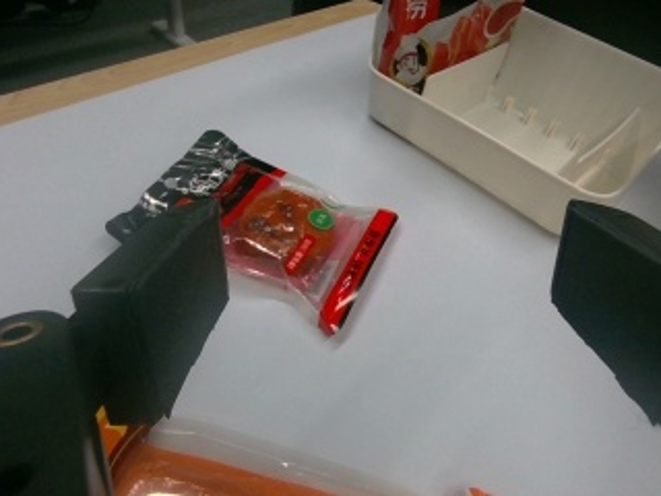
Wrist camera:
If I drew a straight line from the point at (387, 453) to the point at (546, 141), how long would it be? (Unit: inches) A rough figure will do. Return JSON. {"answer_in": 13}
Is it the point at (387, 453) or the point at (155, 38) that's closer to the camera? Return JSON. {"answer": "point at (387, 453)"}
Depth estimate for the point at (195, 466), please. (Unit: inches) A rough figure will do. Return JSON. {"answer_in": 8}
